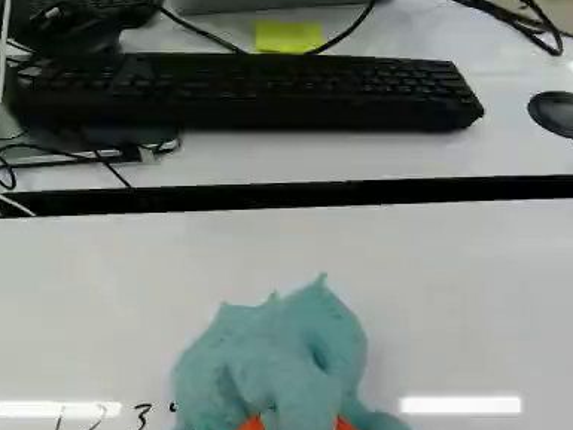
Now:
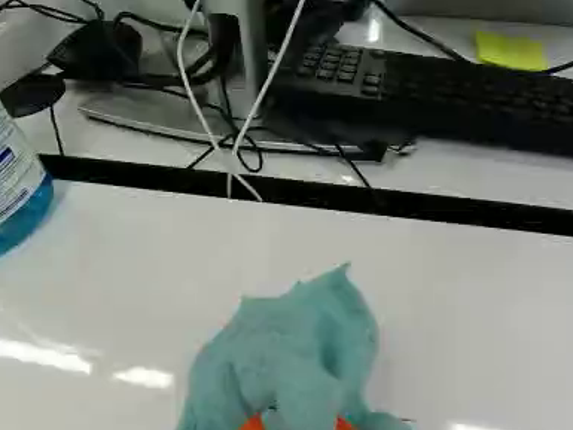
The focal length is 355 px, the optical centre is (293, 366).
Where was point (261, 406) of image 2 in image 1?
moved
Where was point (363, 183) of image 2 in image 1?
[124, 184]
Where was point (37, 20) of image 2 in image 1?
out of view
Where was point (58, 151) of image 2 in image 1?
out of view
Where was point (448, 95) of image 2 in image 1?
[197, 89]
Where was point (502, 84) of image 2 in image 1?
[255, 70]
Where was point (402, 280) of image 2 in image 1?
[153, 271]
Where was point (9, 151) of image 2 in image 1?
out of view
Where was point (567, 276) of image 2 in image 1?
[311, 242]
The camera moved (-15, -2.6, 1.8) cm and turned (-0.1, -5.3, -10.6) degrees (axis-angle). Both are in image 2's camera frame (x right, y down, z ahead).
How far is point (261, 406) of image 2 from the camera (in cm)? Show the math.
Same point in image 1: it moved, so can't triangulate
Depth ≈ 15.4 cm
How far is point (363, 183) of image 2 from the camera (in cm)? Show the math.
Same point in image 1: (124, 184)
Lens distortion: small
Without the rotation = (124, 184) rotated by (0.1, 5.3, 10.6) degrees = (197, 165)
Parallax in x = 197 − 363 = -166 px
Pixels from centre = 197 − 293 = -96 px
Depth = (focal length × move right − pixels from centre × move ahead) ÷ parallax = (355 × (-15) − (-96) × 1.8) ÷ (-166) = (-5325 − (-172.8)) ÷ (-166) = -5152.2 ÷ (-166) = 31.0 cm
